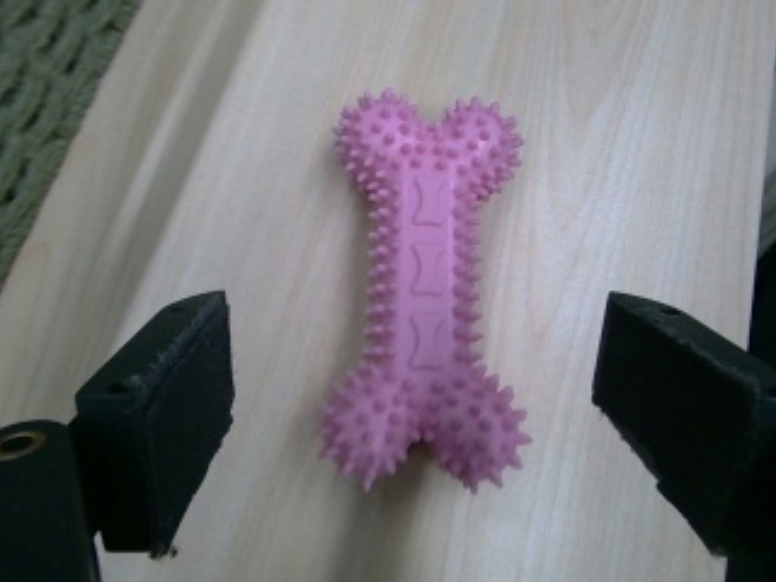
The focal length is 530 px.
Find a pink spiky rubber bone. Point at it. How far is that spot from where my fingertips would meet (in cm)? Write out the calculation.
Where the fingertips would meet: at (413, 326), depth ≈ 11.4 cm
Pink spiky rubber bone: at (420, 394), depth ≈ 14.0 cm
Forward = object depth − fingertip depth = 14.0 − 11.4 = 2.6 cm
Right of the fingertips ≈ 0.4 cm
Down from the fingertips ≈ 2.0 cm
Total distance = √(forward² + right² + down²) = √(2.6² + 0.4² + 2.0²) = 3.3 cm
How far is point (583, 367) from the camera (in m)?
0.17
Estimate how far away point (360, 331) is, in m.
0.17
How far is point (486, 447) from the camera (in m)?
0.14
